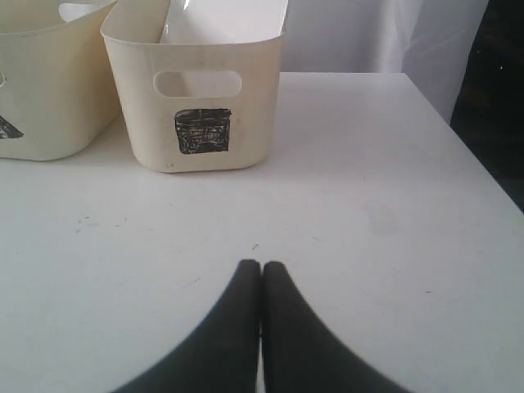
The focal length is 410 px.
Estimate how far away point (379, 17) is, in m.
0.711
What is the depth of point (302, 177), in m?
0.442
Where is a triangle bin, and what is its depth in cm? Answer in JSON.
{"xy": [40, 82], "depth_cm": 41.3}
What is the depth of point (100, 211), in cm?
38.9
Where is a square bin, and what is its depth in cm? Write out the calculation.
Position in the image: (197, 98)
Edge pixels: (116, 86), (277, 86)
Span in pixels = 277 - 116 = 161 px
Physical span ≈ 15.1 cm
Distance = focal length · physical span / span in pixels = 410 · 15.1 / 161 = 38.5 cm
